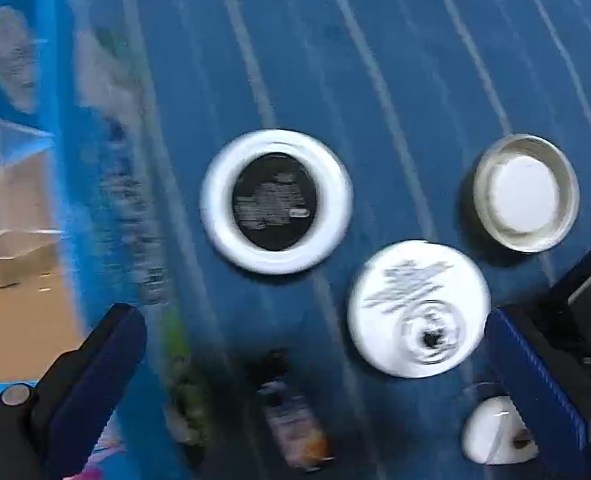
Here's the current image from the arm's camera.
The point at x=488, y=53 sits 8.8in from the camera.
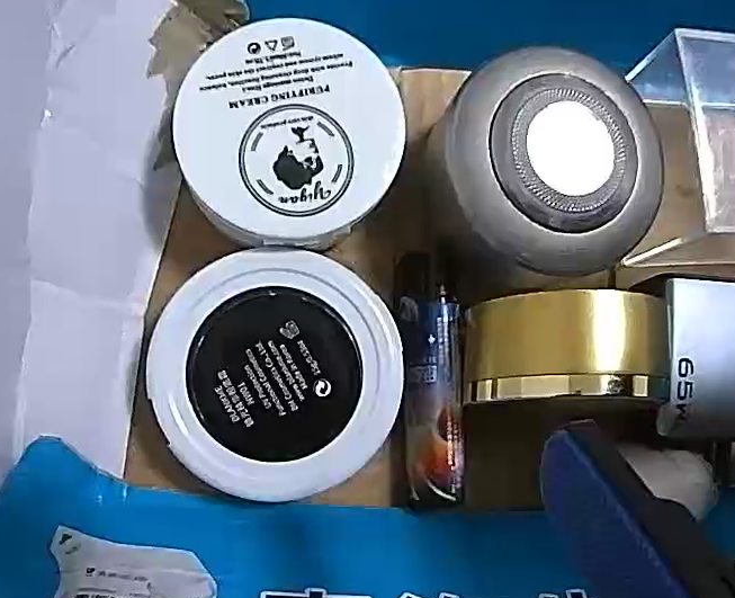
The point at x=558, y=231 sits 7.3in from the camera.
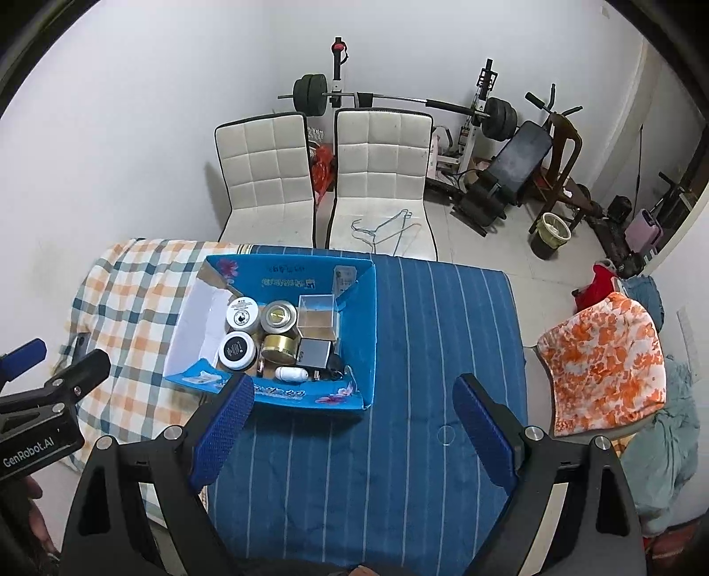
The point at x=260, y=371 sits 18.8in from the camera.
